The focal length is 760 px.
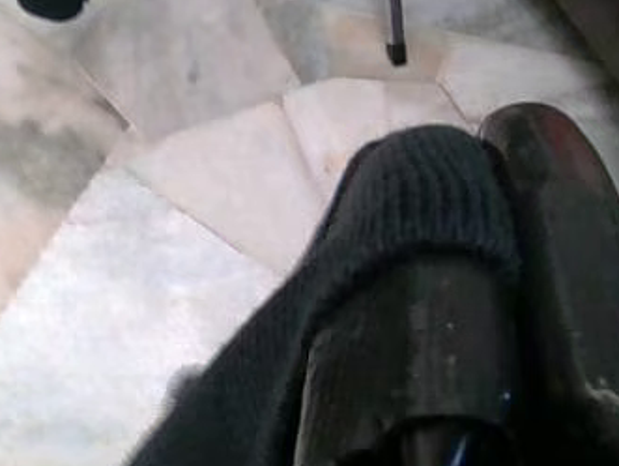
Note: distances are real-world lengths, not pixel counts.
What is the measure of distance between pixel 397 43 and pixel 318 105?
6.01 inches

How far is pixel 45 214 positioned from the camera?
91.3cm

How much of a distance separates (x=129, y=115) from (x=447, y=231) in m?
0.981

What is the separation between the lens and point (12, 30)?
1.073 m

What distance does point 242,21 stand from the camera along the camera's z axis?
3.656ft

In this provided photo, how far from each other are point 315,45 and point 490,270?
1.067m

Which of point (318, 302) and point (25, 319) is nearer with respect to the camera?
point (318, 302)

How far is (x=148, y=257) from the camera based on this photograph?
89.1 centimetres

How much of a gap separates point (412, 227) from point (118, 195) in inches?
35.48

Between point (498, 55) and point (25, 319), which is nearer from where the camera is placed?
point (25, 319)

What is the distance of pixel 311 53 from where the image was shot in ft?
3.565

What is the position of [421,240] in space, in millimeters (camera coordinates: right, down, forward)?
(9, 1, 63)

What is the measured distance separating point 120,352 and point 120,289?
7.6 cm

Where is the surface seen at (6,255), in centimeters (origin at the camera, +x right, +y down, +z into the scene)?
(-33.4, 2.3, 88.2)

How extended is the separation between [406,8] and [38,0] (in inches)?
21.06

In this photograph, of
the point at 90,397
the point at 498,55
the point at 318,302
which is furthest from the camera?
the point at 498,55

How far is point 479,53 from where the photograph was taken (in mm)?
1109

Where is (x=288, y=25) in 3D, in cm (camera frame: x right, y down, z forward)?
(-2.8, -30.6, 111.6)

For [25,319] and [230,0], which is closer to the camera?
[25,319]

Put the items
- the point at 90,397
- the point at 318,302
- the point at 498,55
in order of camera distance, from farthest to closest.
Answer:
the point at 498,55 > the point at 90,397 > the point at 318,302

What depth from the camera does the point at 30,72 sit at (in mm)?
1032

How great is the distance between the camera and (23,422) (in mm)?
785

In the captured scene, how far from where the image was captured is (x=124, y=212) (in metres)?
0.921
